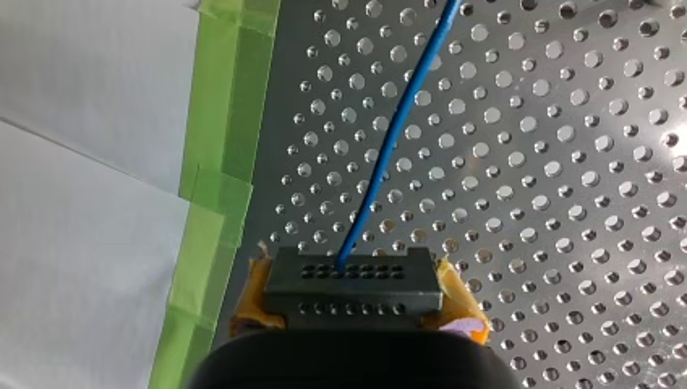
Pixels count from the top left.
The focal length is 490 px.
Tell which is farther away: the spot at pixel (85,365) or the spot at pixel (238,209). The spot at pixel (85,365).
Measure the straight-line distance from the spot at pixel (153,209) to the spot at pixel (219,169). 6.2 centimeters.
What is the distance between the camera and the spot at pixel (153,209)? 34.3 centimeters.
